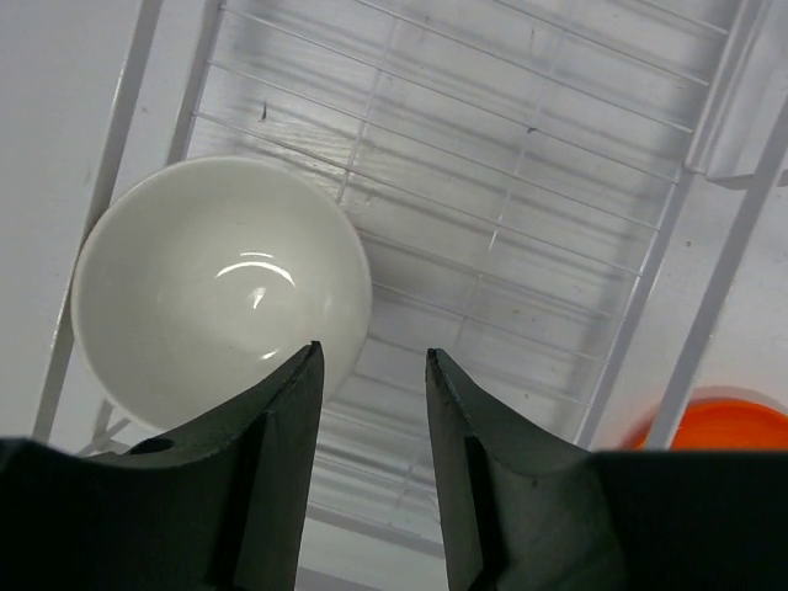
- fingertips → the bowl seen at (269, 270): 0.118 metres
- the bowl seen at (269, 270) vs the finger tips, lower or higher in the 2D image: higher
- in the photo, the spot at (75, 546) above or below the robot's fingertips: below
